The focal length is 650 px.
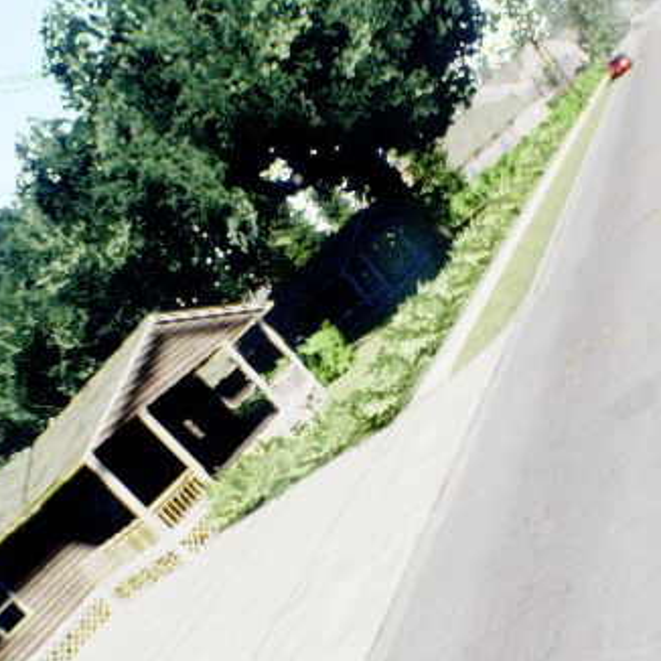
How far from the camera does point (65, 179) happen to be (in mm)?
55118

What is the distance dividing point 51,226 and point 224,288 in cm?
1402

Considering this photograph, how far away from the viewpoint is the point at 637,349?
8.95m

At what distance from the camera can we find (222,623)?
12687mm

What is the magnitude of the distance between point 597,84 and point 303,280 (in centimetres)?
4363

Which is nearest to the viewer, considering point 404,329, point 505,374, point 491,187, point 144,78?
point 505,374

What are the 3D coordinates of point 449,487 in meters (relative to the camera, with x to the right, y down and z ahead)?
(1.85, 2.45, 9.80)

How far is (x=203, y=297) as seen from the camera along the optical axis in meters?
52.0

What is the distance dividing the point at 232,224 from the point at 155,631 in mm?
18951

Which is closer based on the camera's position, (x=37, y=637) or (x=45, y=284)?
(x=37, y=637)

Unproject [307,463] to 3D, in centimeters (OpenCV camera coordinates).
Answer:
(-59, 367, 1758)

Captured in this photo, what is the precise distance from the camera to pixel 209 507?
19.9m

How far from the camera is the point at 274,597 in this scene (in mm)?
11678

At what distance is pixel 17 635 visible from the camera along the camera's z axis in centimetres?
1994

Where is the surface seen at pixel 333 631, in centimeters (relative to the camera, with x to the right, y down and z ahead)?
(6, 410, 857)

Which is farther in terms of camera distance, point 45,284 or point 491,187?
point 491,187

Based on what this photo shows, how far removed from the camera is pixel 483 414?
37.4ft

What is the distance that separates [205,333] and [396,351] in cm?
936

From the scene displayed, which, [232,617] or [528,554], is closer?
[528,554]

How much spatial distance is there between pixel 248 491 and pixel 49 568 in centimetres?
820

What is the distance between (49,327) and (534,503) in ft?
154

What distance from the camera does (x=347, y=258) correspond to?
140 ft

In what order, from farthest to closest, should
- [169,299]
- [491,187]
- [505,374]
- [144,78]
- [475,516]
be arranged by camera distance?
1. [491,187]
2. [169,299]
3. [144,78]
4. [505,374]
5. [475,516]
